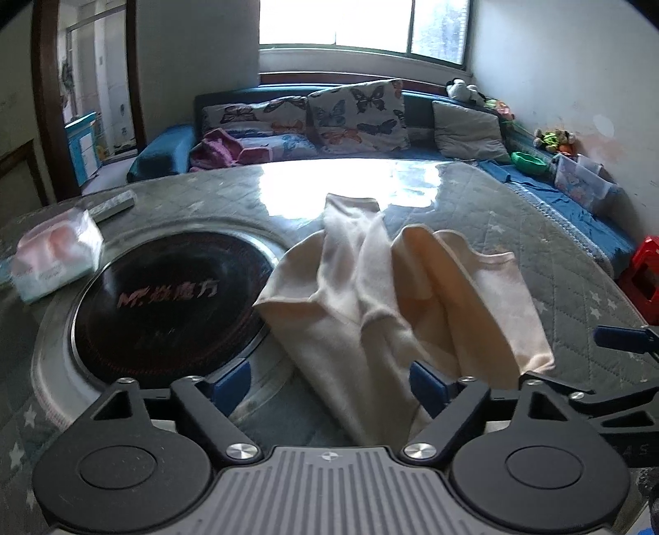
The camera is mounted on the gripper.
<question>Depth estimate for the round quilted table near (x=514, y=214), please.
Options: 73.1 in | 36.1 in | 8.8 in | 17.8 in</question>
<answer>17.8 in</answer>
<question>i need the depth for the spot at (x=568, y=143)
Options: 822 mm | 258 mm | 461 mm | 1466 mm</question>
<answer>1466 mm</answer>
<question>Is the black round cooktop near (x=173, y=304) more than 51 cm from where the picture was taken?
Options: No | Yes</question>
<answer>No</answer>
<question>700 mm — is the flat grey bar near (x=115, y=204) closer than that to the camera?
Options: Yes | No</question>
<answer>Yes</answer>
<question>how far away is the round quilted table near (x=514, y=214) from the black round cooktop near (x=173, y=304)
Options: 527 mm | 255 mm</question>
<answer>527 mm</answer>
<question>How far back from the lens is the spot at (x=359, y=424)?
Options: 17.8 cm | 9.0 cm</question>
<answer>17.8 cm</answer>
